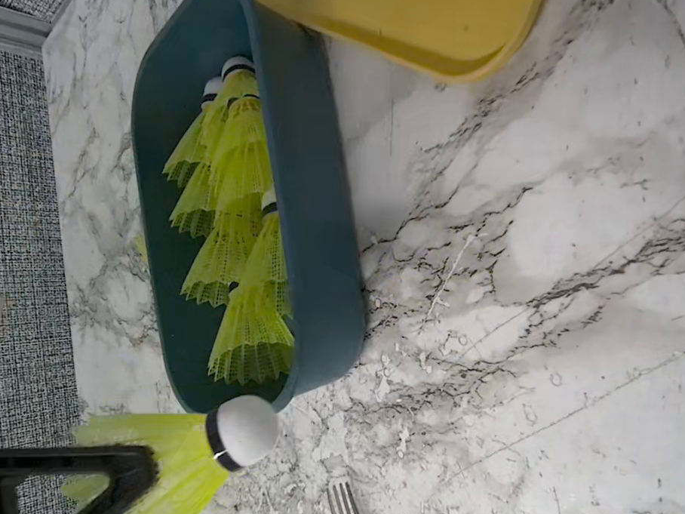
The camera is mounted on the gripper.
Question: Tell me: the surface at [50, 319] or the surface at [438, 440], which is nearer the camera?
Answer: the surface at [438, 440]

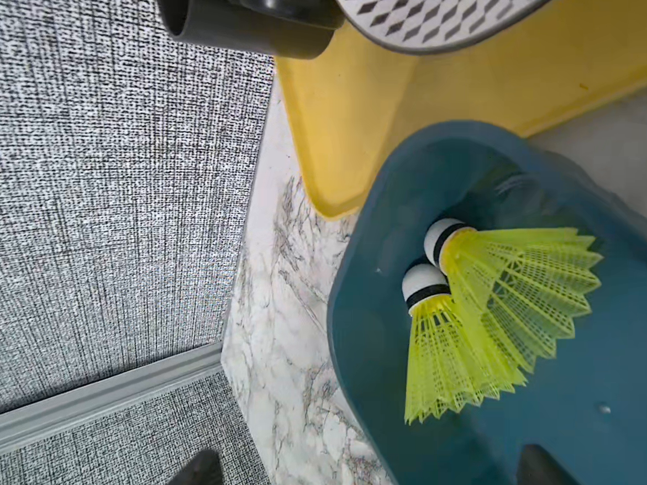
Question: Tell me: the surface at [488, 338] or the surface at [381, 249], which is nearer the camera?
Answer: the surface at [488, 338]

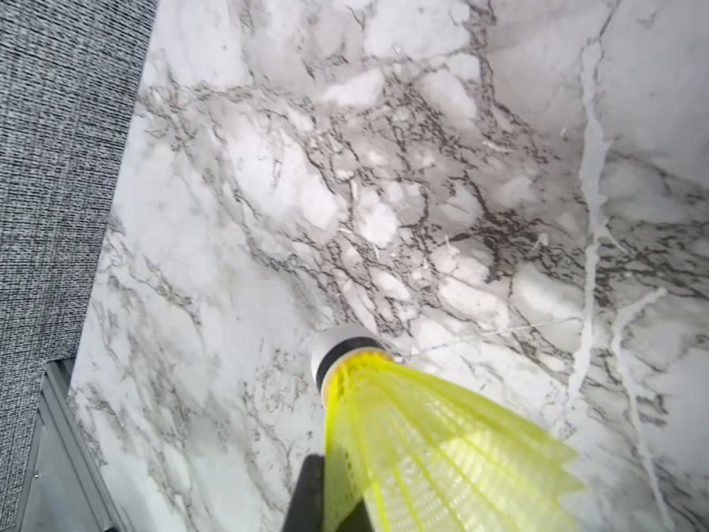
Question: Tell me: the surface at [249, 421] or the surface at [440, 24], which is nearer the camera?
Answer: the surface at [440, 24]

